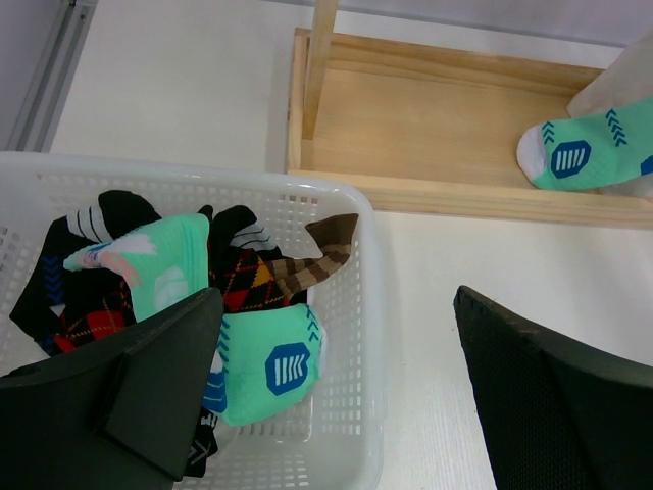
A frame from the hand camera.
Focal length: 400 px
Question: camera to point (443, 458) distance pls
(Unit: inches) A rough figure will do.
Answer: 15

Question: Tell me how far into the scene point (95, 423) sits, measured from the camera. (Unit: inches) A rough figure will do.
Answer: 3

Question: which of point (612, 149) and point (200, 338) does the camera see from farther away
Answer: point (612, 149)

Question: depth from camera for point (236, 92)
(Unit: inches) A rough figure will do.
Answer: 21

